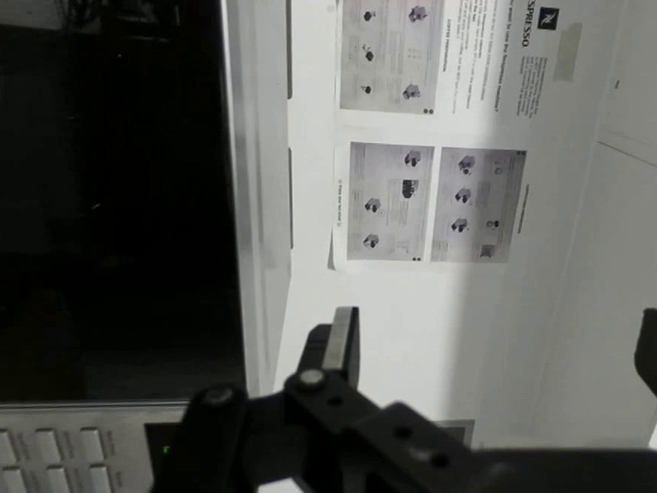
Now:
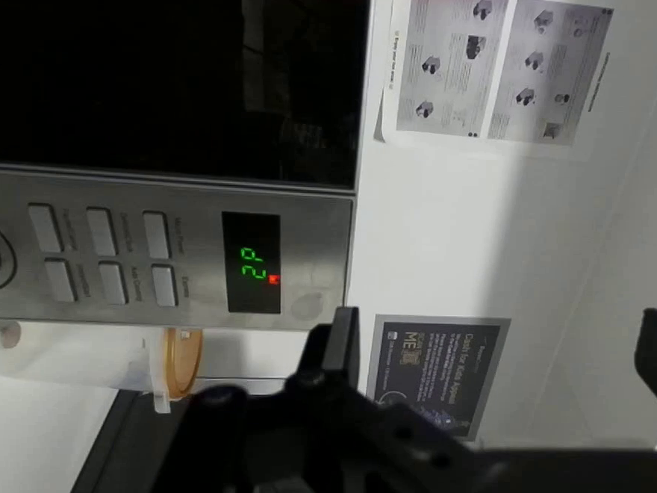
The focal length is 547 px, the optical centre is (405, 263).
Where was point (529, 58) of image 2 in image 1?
[459, 194]
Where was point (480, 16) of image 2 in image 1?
[411, 164]
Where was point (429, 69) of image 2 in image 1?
[371, 208]
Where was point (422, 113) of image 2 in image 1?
[369, 244]
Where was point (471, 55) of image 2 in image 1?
[407, 195]
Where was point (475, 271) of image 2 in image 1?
[434, 377]
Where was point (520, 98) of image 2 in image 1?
[455, 227]
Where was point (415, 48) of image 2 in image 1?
[357, 192]
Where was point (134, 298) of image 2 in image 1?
[77, 491]
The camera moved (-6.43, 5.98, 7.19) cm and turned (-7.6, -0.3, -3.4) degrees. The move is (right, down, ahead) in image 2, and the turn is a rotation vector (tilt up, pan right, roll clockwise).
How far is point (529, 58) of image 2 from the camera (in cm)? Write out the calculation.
Match in image 1: (459, 194)
Lens distortion: small
Without the rotation = (459, 194) rotated by (7.6, 0.3, 3.4) degrees = (470, 122)
Parallax in y = 122 - 58 = 64 px
Pixels from centre = 122 - 263 = -141 px
Depth = (focal length × move down - pixels from centre × move ahead) / parallax = (547 × 5.98 - (-141) × 7.19) / 64 = (3271.06 - (-1013.79)) / 64 = 4284.85 / 64 = 67.0 cm
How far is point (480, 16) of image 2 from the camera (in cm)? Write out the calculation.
Match in image 1: (411, 164)
Lens distortion: small
Without the rotation = (411, 164) rotated by (7.6, 0.3, 3.4) degrees = (422, 87)
Parallax in y = 87 - 16 = 71 px
Pixels from centre = 87 - 263 = -176 px
Depth = (focal length × move down - pixels from centre × move ahead) / parallax = (547 × 5.98 - (-176) × 7.19) / 71 = (3271.06 - (-1265.44)) / 71 = 4536.5 / 71 = 63.9 cm
